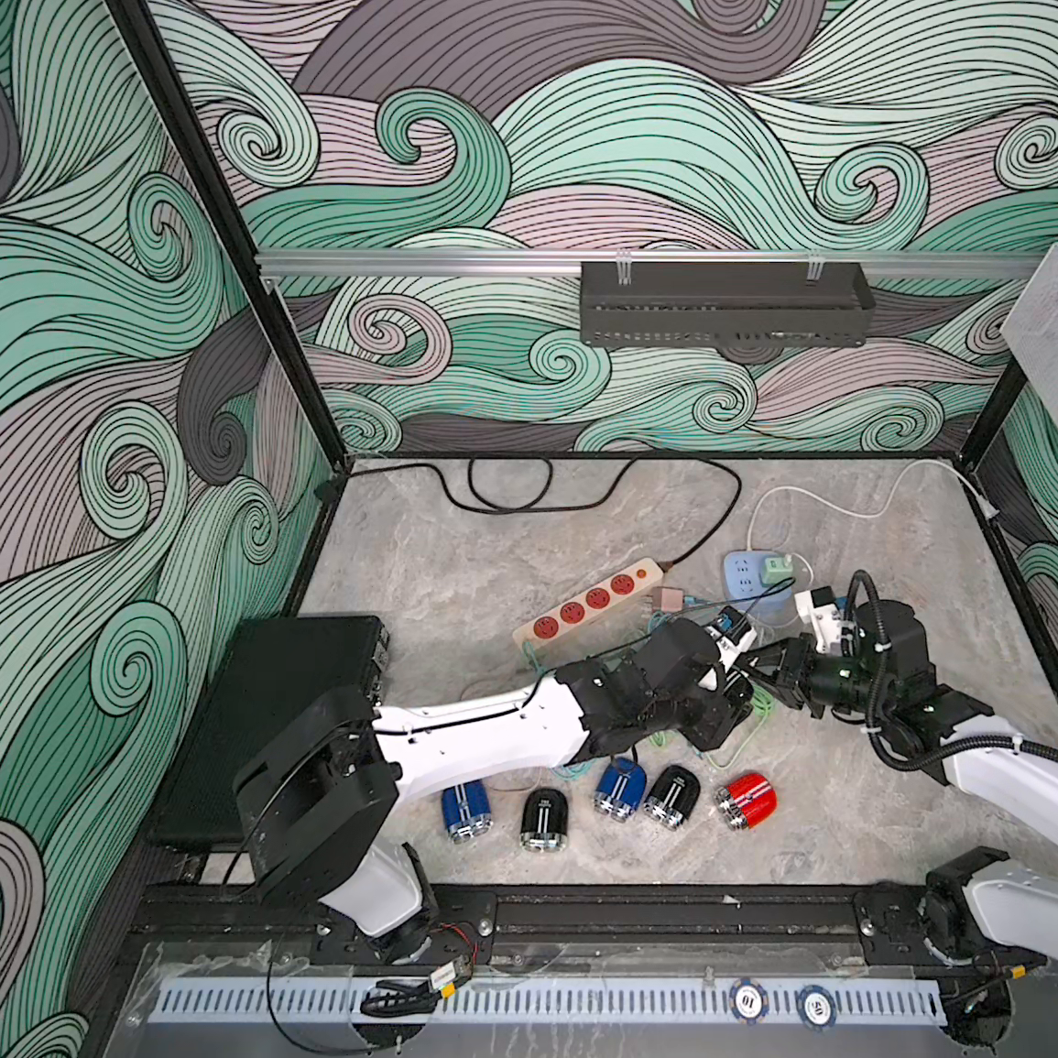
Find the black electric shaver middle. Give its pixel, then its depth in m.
(674, 792), 0.820 m
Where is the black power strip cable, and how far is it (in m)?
(497, 481), 1.208 m
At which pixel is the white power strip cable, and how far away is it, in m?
(988, 509), 1.190 m
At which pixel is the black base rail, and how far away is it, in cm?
(245, 919), 76.0 cm
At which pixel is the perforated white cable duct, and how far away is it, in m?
(178, 1001), 0.711 m
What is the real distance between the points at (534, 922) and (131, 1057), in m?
0.417
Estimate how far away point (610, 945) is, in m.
0.739
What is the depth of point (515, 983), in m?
0.719
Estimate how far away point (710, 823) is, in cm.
82.4
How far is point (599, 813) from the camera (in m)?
0.823
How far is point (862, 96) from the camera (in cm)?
82.4
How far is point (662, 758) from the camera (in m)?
0.877
